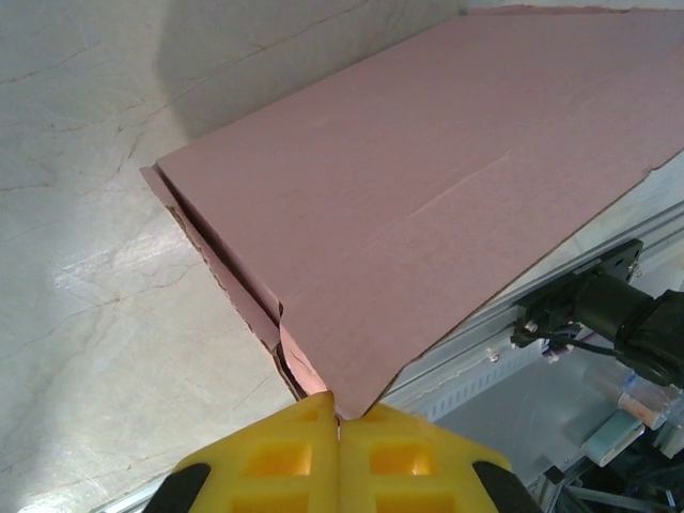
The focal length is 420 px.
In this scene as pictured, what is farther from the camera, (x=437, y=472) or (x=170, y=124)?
(x=170, y=124)

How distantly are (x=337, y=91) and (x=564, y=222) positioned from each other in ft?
0.404

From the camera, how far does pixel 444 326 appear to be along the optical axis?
93 millimetres

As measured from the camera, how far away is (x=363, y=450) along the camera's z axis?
0.067 metres

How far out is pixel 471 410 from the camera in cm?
49.8

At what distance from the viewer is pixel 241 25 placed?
18.9cm

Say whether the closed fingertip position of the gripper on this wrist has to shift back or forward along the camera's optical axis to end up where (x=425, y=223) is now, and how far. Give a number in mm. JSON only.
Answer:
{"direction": "forward", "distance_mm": 22}

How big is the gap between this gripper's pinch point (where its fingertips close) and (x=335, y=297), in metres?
0.027

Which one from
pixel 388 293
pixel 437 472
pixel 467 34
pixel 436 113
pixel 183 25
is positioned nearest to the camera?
pixel 437 472

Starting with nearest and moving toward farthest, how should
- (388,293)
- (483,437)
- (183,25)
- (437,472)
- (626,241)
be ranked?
(437,472), (388,293), (183,25), (626,241), (483,437)

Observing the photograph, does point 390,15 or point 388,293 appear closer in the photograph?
point 388,293

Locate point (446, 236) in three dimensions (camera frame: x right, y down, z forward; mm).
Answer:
(29, -6, 110)

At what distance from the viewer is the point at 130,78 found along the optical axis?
178 millimetres

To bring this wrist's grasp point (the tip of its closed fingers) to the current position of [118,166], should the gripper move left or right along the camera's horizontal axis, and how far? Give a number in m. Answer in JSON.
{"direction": "left", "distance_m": 0.101}

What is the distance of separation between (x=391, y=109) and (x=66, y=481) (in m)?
0.290

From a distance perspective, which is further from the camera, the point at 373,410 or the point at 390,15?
the point at 390,15

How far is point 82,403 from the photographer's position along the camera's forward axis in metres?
0.239

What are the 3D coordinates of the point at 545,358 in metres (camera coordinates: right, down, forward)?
(0.269, 0.129, 0.536)

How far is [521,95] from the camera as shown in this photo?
0.497ft

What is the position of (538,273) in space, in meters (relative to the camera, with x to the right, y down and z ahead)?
(0.206, 0.015, 0.426)

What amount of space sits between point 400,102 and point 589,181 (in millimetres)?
80

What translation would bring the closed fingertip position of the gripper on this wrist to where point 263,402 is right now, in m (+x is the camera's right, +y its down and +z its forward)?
(-0.055, 0.073, 0.221)

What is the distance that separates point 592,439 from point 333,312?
956 mm

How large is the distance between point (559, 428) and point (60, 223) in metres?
0.780

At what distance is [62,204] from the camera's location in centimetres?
18.7

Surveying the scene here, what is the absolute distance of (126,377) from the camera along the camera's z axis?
0.246 metres

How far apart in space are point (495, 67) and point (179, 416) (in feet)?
0.896
